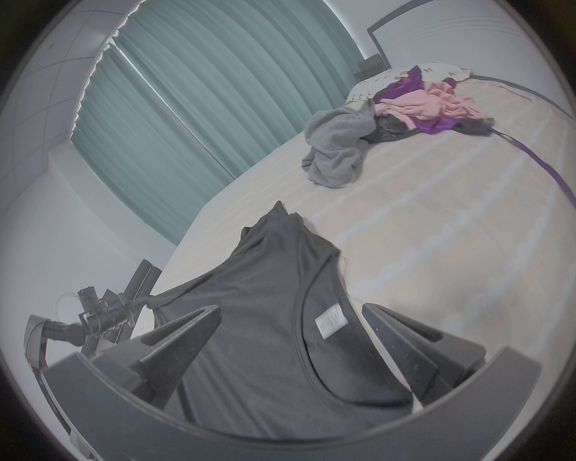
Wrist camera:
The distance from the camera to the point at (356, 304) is 143 mm.
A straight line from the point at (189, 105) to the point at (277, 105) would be 841 mm long.
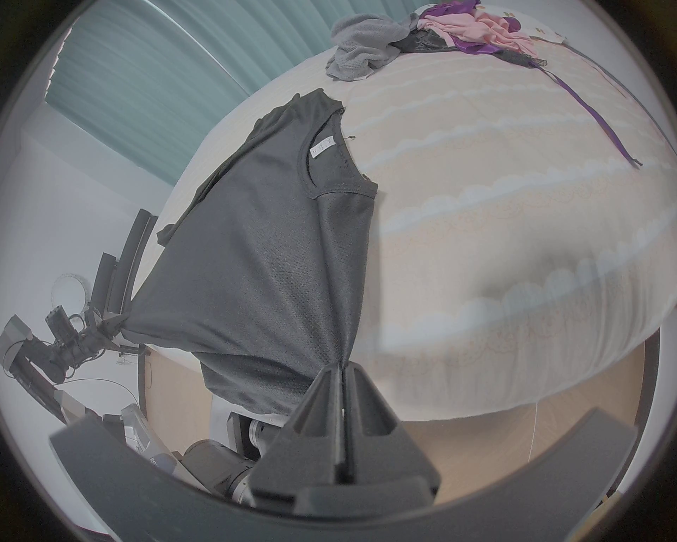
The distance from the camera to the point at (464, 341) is 88 mm.
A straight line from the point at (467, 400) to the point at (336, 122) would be 306 mm long.
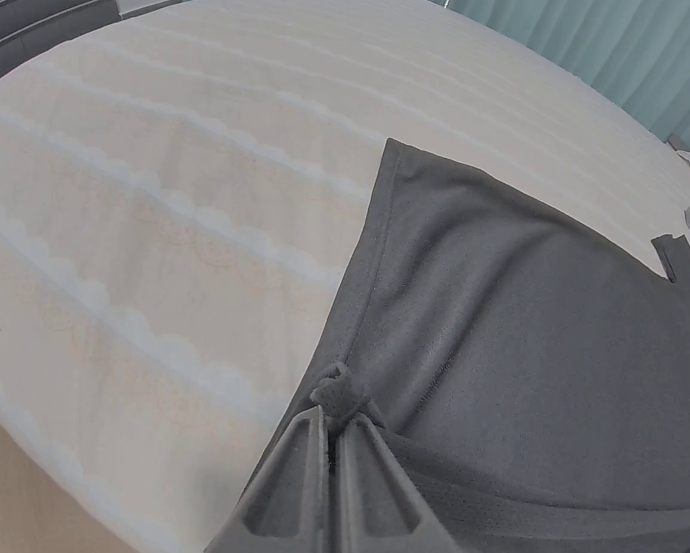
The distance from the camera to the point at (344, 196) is 215 mm.
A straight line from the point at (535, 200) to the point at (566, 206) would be 69 mm long.
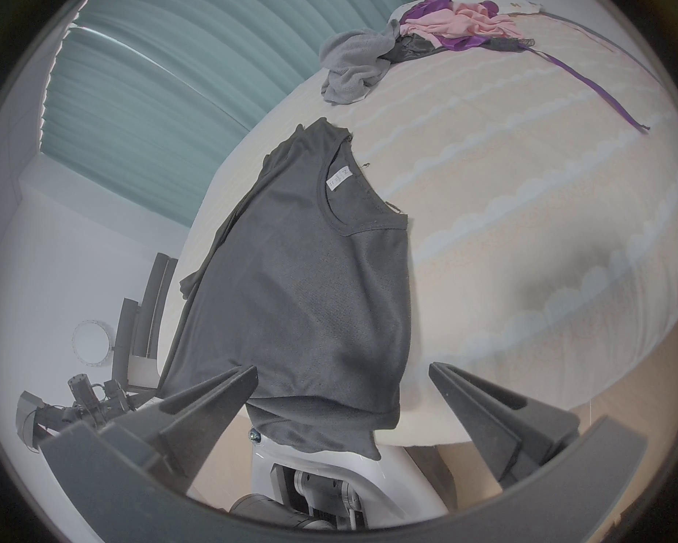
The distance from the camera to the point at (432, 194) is 143 mm.
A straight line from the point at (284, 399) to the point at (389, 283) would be 124 mm long.
